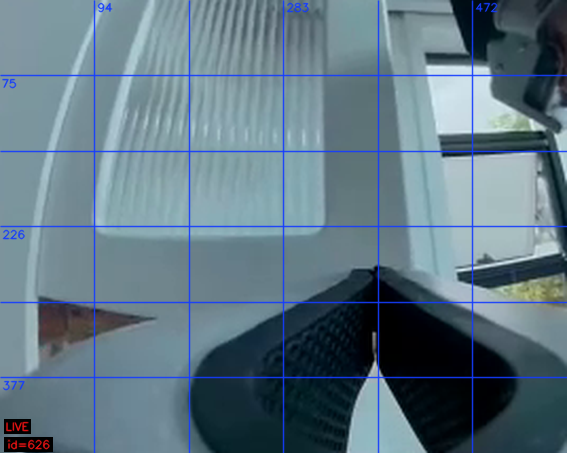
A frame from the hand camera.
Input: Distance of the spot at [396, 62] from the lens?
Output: 156.7 centimeters
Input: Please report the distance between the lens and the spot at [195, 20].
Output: 27.2 centimeters
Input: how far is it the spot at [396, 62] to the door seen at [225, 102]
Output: 168.4 centimeters
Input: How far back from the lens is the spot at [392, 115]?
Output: 22.4 centimeters
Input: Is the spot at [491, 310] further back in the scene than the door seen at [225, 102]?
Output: No
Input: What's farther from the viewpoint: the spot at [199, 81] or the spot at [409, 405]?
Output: The spot at [199, 81]
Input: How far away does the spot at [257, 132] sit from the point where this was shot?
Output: 24.6 centimeters
